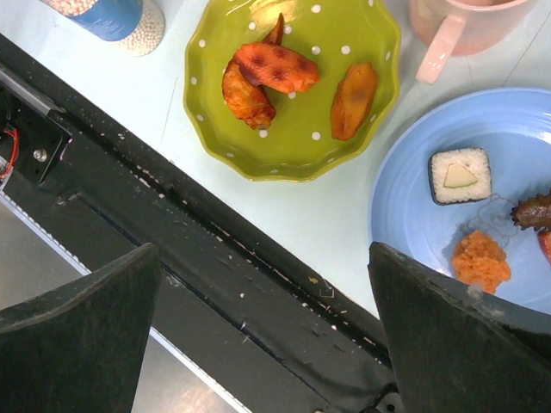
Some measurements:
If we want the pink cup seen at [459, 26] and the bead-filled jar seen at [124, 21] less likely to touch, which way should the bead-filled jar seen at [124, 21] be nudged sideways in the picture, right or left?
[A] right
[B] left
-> B
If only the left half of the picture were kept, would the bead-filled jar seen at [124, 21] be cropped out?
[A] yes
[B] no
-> B
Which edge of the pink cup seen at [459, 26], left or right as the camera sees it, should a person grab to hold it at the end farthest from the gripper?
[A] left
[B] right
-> B
